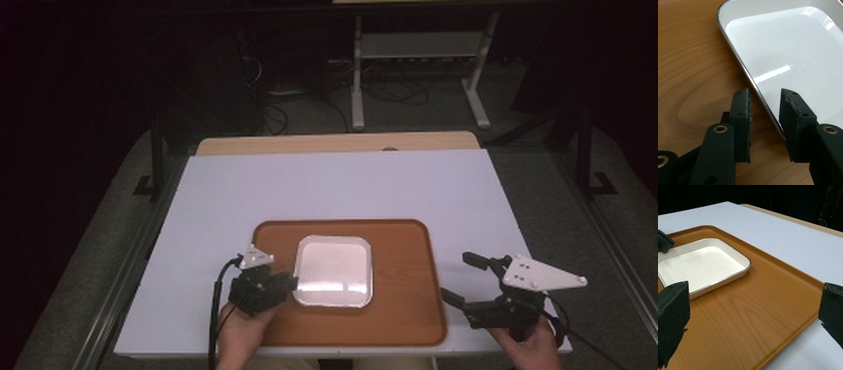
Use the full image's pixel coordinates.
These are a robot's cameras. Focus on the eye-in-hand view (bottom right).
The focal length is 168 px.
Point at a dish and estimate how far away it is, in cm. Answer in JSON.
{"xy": [702, 262], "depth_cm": 33.3}
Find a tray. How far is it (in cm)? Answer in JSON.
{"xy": [783, 289], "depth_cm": 26.9}
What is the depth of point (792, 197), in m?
1.579
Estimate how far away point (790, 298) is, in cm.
25.2
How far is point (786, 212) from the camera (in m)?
1.700
